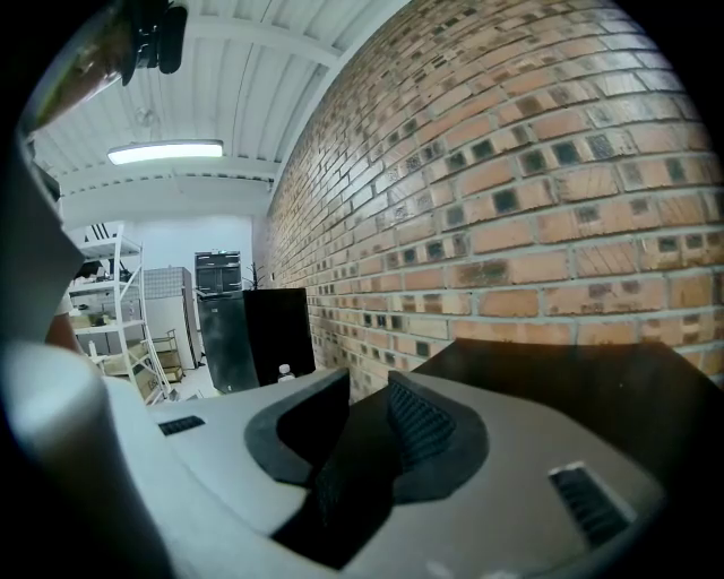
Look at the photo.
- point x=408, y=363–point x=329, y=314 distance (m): 0.483
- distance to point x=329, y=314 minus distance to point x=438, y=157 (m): 0.502
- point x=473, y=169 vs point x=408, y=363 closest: point x=473, y=169
